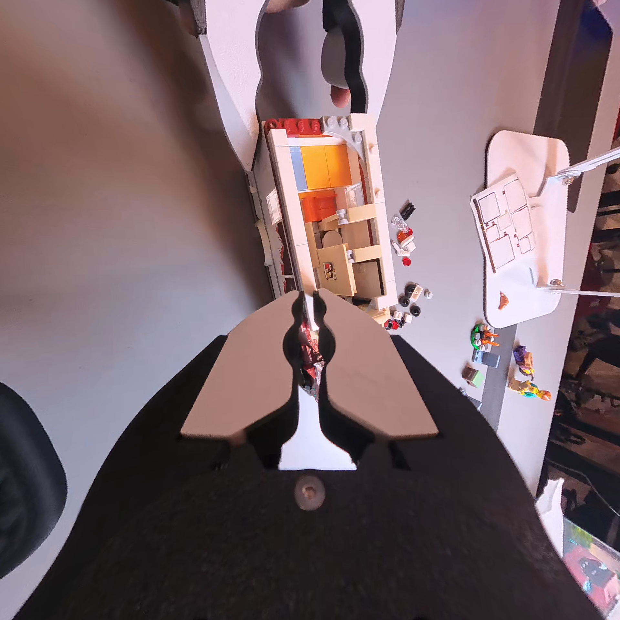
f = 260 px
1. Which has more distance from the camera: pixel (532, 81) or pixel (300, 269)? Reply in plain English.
Looks like pixel (532, 81).
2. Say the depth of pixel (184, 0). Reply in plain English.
It's 111 mm away.
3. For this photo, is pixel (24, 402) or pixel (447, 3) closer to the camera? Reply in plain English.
Pretty sure it's pixel (24, 402).
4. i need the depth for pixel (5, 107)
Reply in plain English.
Somewhere near 135 mm.
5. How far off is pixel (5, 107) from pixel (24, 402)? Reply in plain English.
approx 159 mm
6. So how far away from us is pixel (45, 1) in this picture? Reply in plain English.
137 mm from the camera.
